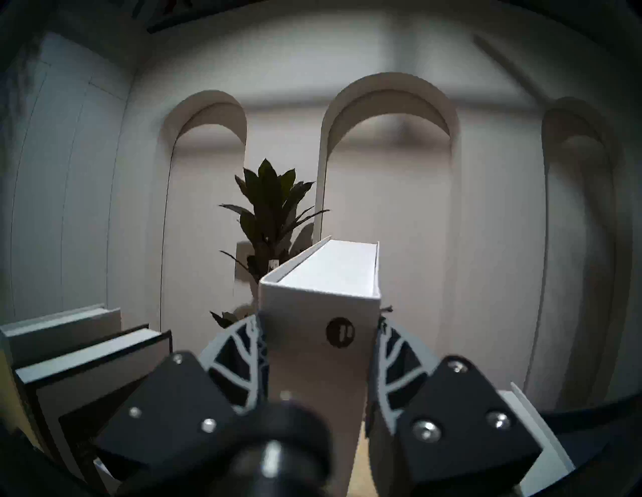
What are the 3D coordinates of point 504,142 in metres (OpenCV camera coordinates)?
(1.037, -0.595, 1.188)

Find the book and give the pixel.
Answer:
(323, 278)

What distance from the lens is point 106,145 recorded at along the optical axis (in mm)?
1635

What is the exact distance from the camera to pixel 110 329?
0.291m

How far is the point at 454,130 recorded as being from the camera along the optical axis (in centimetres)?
133.5

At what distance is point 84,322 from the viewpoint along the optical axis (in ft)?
0.827

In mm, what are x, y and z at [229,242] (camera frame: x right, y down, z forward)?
(-636, -53, 1737)

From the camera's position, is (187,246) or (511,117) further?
(187,246)

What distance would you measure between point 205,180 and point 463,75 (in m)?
1.867

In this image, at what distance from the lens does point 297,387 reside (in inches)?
4.57

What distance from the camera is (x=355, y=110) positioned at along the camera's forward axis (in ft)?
5.124

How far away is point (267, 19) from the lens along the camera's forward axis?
1503 millimetres

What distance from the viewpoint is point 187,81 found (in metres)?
1.628

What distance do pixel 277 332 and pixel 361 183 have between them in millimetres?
1544

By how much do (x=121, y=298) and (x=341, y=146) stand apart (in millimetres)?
2035

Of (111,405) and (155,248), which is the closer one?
(111,405)

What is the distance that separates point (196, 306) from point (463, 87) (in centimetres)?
230.5
